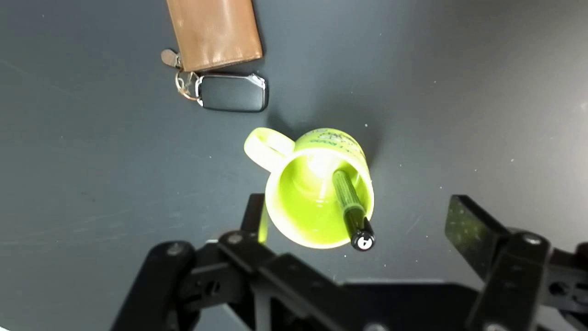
Looking at this image, is the key fob narrow enough for a gripper whose fingers open to 2 in?
Yep
Hey, the place where the yellow-green cup at column 315, row 215 is: how would the key fob at column 227, row 92 have to move to get there, in the camera's left/right, up/down and forward/back? [inches] Count right and up and forward as positive.
[+3.5, -4.8, -0.3]
